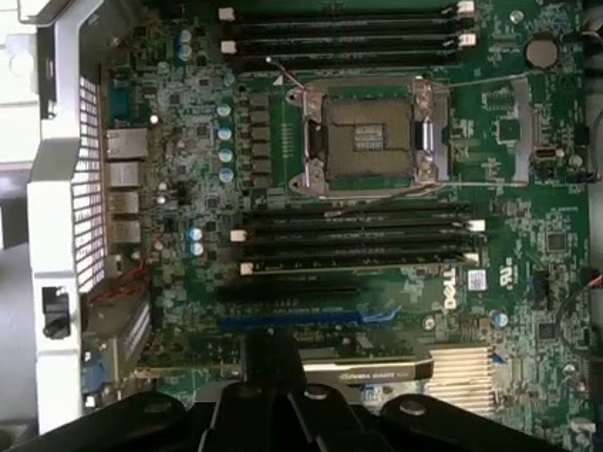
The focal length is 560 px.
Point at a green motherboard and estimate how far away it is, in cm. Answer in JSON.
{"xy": [403, 223], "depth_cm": 35.8}
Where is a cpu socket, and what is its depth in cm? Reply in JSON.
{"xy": [374, 144], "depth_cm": 35.6}
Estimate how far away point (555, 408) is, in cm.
36.5
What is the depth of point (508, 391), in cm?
36.4
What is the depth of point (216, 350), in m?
0.33
